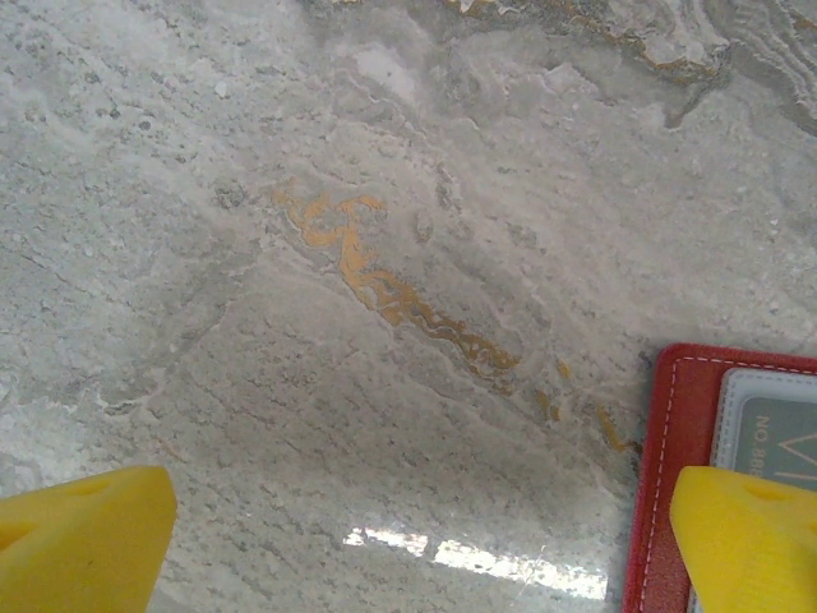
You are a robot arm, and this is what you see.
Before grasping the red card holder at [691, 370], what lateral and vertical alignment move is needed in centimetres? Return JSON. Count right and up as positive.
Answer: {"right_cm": 6.3, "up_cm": 0.8}
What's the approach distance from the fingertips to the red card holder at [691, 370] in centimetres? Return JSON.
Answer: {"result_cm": 3.1}
